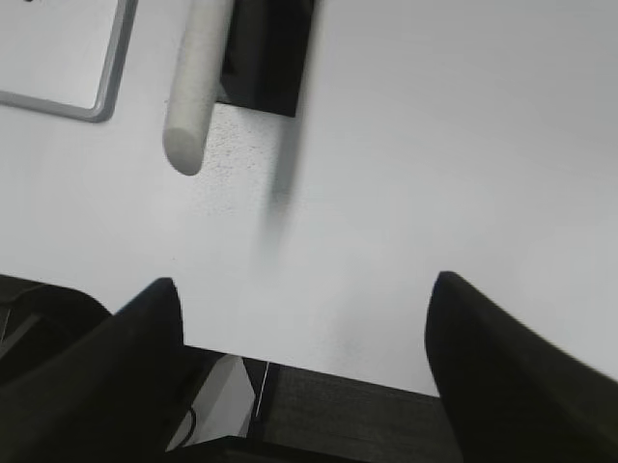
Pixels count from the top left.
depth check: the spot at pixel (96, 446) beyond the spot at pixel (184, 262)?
no
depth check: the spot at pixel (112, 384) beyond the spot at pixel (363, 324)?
no
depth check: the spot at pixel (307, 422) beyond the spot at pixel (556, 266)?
yes
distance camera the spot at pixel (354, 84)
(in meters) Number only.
0.361
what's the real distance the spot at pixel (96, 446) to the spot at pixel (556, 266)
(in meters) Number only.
0.360
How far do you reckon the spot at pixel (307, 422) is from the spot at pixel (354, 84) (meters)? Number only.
0.863
